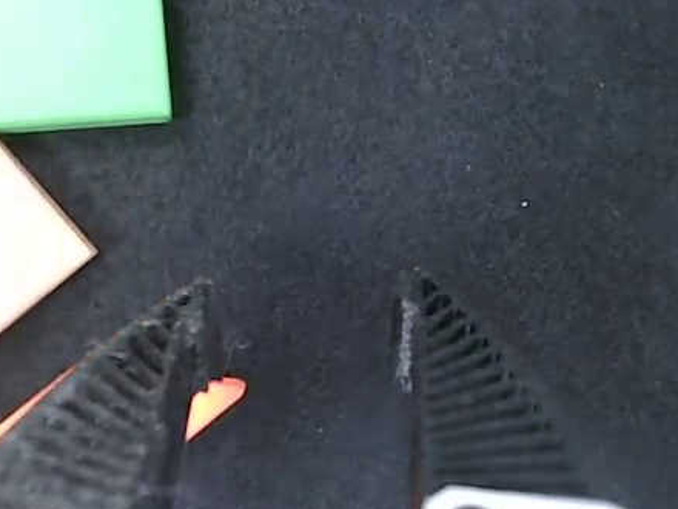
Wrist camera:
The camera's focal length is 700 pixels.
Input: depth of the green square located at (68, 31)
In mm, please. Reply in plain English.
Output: The z-distance from the camera to the green square located at (68, 31) is 129 mm.
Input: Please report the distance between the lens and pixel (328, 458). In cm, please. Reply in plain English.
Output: Pixel (328, 458) sits 15.5 cm from the camera.
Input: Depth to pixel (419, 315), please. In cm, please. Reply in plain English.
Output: The camera is separated from pixel (419, 315) by 11.9 cm.
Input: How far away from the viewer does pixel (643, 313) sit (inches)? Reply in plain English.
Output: Pixel (643, 313) is at a depth of 6.7 in.
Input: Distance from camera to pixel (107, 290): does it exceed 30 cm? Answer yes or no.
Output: no
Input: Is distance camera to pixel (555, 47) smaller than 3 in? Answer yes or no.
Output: no
